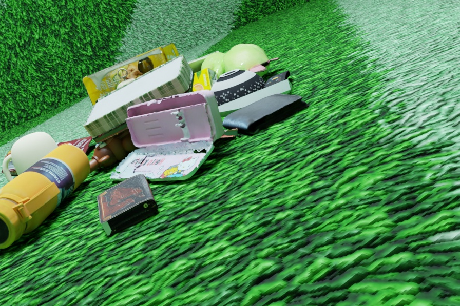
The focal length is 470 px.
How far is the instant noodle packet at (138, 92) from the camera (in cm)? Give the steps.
Edge pixels: (84, 125), (191, 69)
True span parallel to the image plane ≈ 26.1 cm
Span in the image = sqrt((191 - 84)^2 + (125 - 69)^2) = 121 px
Depth = focal length * true span / span in the image = 470 * 26.1 / 121 = 101.4 cm
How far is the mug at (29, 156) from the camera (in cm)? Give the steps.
Edge pixels: (2, 171), (51, 136)
True span parallel to the image plane ≈ 12.2 cm
Span in the image = sqrt((51 - 2)^2 + (171 - 136)^2) = 60 px
Depth = focal length * true span / span in the image = 470 * 12.2 / 60 = 95.6 cm
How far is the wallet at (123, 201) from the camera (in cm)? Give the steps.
Edge pixels: (99, 220), (153, 194)
True span parallel to the image plane ≈ 7.5 cm
Span in the image = sqrt((153 - 99)^2 + (220 - 194)^2) = 60 px
Depth = focal length * true span / span in the image = 470 * 7.5 / 60 = 58.8 cm
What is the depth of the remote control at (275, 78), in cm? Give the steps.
Edge pixels: (265, 83), (289, 73)
True span parallel to the image plane ≈ 5.2 cm
Span in the image = sqrt((289 - 265)^2 + (83 - 73)^2) = 26 px
Depth = focal length * true span / span in the image = 470 * 5.2 / 26 = 94.0 cm
